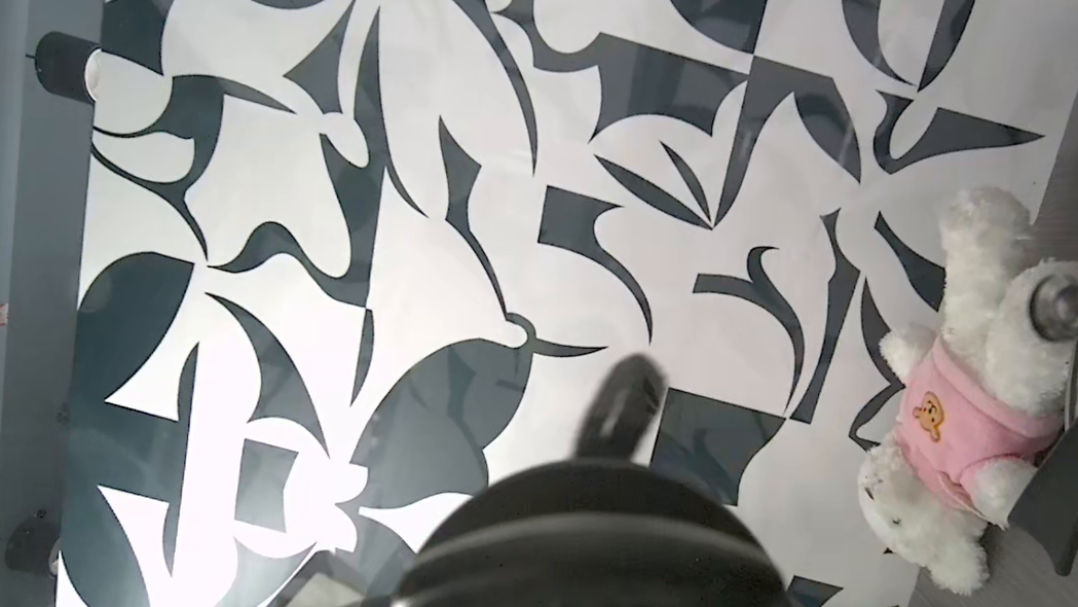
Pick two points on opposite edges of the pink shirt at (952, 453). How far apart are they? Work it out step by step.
Real size: about 8.9 cm
Edges: (930, 489), (989, 394)
Size in the image = sqrt((989 - 930)^2 + (489 - 394)^2) = 112 px
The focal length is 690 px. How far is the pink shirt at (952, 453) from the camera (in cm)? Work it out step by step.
Distance = focal length * real size / size in the image = 690 * 8.9 / 112 = 54.8 cm
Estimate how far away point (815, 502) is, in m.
0.756
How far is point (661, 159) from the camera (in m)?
0.702
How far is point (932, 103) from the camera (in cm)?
68.1
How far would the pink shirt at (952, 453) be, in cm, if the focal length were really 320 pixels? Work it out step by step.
Distance = focal length * real size / size in the image = 320 * 8.9 / 112 = 25.4 cm
